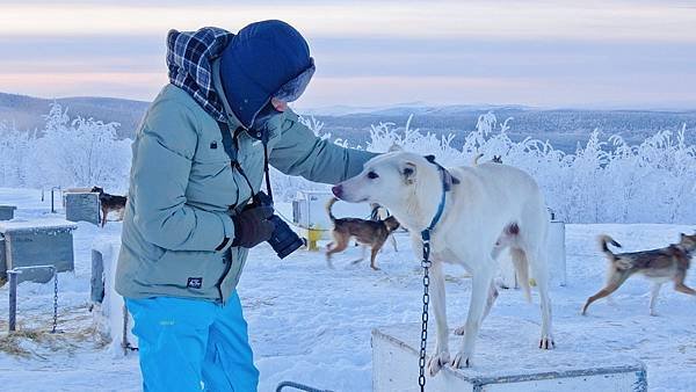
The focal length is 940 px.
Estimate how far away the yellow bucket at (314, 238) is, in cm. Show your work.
Edges: (314, 228), (313, 251)
Actual size ≈ 33.5 cm
Apparent size = √((314 - 313)² + (251 - 228)²) = 23 px
Distance = focal length · actual size / apparent size = 940 · 33.5 / 23 = 1369.1 cm
